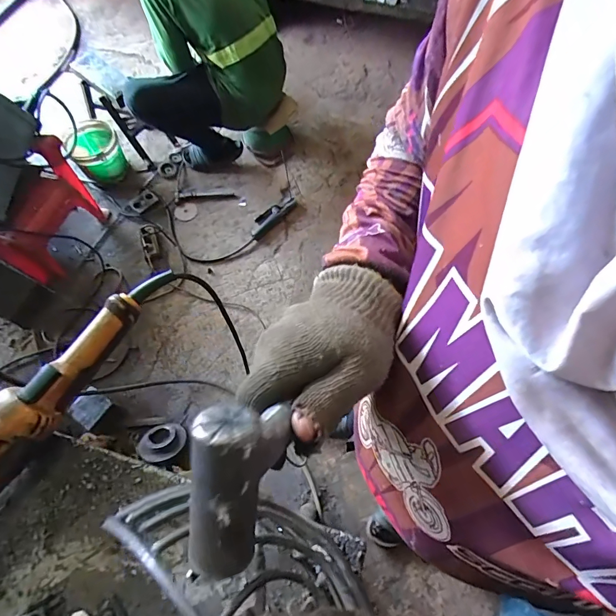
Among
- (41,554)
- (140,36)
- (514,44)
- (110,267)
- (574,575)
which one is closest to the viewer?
(514,44)

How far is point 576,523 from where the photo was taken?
0.674 ft

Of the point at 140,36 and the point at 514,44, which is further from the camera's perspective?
the point at 140,36

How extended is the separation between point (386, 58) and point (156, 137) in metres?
1.087

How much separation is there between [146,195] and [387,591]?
5.111 feet

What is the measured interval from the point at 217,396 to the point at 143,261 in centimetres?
58.6

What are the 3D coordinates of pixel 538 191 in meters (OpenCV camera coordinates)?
(0.100, -0.051, 0.174)

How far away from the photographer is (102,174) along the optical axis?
5.057 feet

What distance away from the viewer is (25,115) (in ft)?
4.148

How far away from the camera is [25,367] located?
1.321 metres

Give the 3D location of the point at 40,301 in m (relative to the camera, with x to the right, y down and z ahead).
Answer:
(-0.932, -0.024, 1.391)

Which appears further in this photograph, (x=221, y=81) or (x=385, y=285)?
(x=221, y=81)

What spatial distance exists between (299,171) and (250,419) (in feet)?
5.219

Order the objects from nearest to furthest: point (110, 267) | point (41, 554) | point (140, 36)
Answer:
point (41, 554), point (110, 267), point (140, 36)

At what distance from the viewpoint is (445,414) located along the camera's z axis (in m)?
0.256

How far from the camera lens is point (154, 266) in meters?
1.490

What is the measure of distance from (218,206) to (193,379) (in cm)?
69.2

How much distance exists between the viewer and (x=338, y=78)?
183.9 cm

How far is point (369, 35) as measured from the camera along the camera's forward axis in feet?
6.066

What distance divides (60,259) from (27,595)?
52.18 inches

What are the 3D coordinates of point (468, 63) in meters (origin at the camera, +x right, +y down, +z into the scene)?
(0.092, -0.140, 0.228)

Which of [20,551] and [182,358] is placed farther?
[182,358]

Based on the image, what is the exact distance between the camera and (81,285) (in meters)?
1.492
